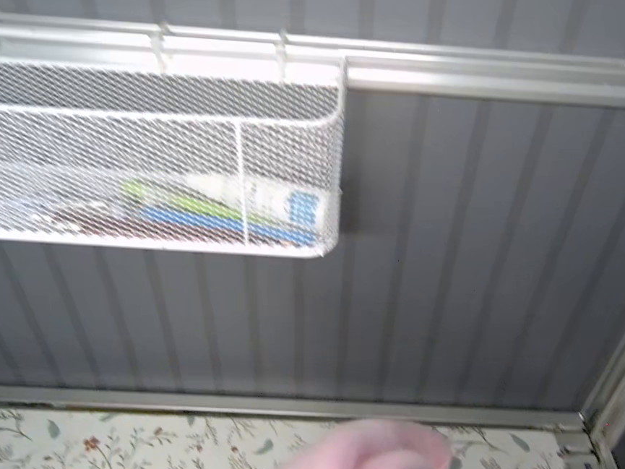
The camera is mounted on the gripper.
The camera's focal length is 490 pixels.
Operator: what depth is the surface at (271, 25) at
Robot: 40.6 centimeters.
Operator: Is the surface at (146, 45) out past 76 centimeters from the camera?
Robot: No.
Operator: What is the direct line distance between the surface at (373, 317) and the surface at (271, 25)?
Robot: 34.1 centimeters.
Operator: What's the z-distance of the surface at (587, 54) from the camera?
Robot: 39.4 centimeters.
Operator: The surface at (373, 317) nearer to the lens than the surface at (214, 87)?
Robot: No.
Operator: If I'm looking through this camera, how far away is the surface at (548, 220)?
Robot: 49.5 centimeters.
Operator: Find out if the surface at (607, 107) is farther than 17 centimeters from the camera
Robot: Yes.
